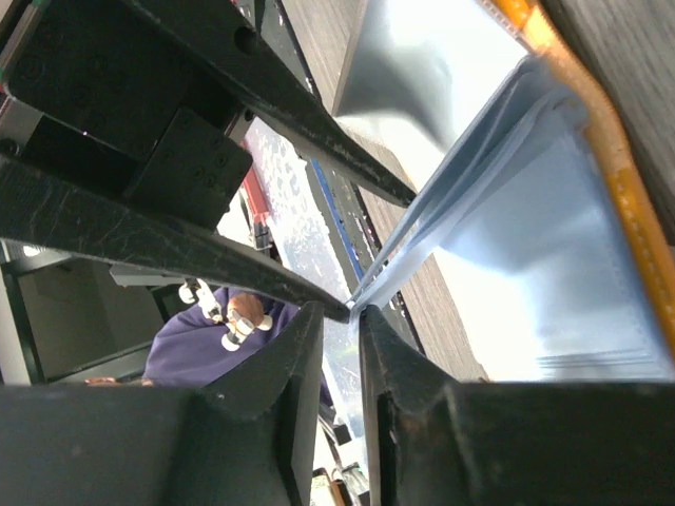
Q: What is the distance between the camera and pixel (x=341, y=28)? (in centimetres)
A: 23.4 centimetres
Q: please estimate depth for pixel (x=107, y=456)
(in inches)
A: 1.2 inches
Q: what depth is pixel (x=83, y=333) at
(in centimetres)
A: 366.3 centimetres
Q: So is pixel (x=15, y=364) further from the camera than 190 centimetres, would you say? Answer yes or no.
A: yes
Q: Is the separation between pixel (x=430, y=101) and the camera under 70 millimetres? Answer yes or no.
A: no
